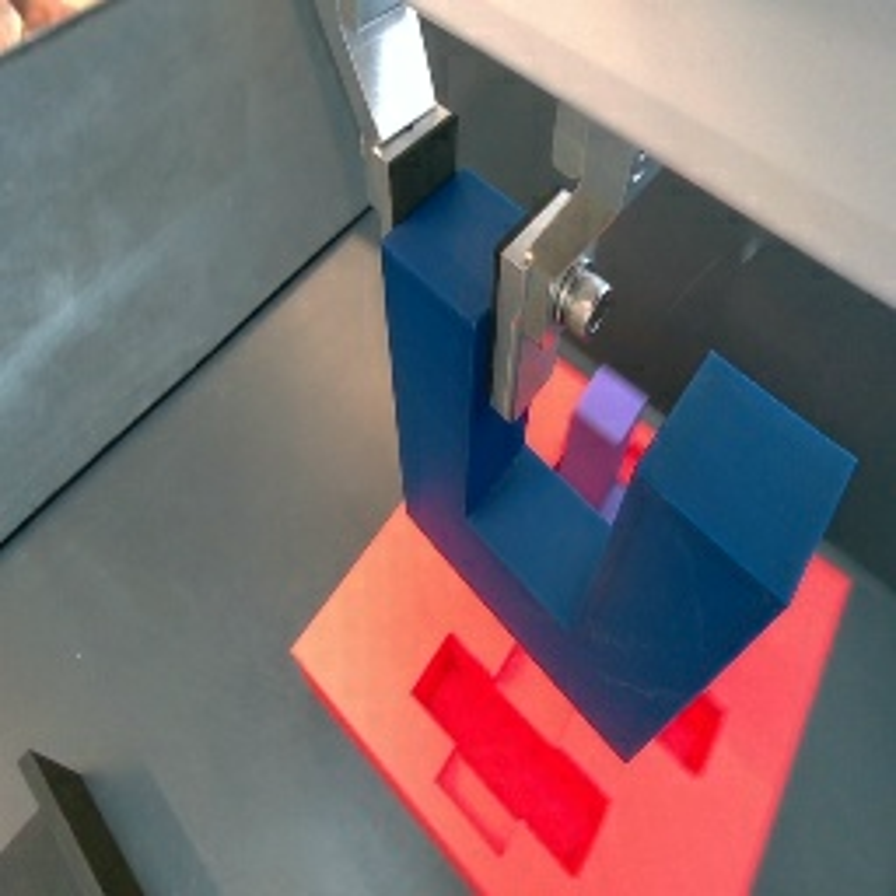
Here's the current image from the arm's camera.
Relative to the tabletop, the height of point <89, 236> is 0.076 m.
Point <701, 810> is 0.055 m above the tabletop.
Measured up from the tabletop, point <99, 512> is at 0.000 m.
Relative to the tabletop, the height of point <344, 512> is 0.000 m.
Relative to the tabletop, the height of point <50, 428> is 0.026 m.
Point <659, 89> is 0.315 m above the tabletop.
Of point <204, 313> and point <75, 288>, point <204, 313> is lower.
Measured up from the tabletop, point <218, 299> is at 0.021 m.
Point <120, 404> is 0.015 m above the tabletop.
